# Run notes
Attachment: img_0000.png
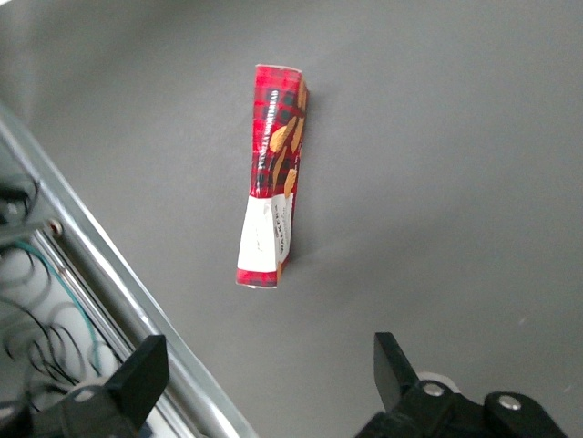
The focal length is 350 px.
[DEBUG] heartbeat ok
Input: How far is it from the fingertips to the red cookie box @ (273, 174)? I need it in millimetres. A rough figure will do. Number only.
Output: 211
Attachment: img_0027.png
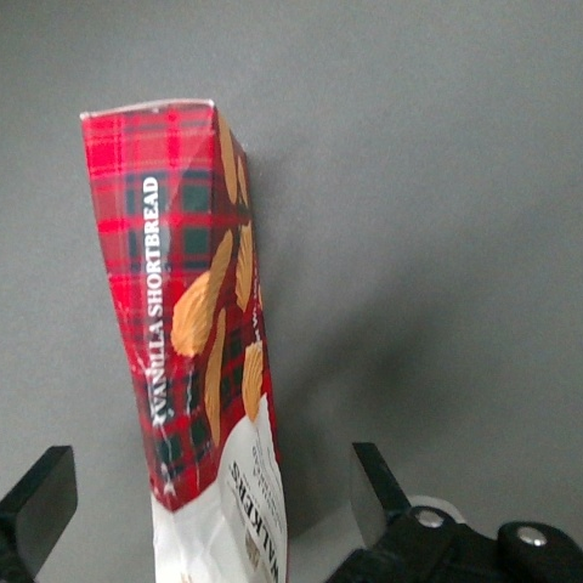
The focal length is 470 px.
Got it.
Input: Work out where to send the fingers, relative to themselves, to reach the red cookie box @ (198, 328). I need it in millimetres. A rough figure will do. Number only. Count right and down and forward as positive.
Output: (-2, -45, -11)
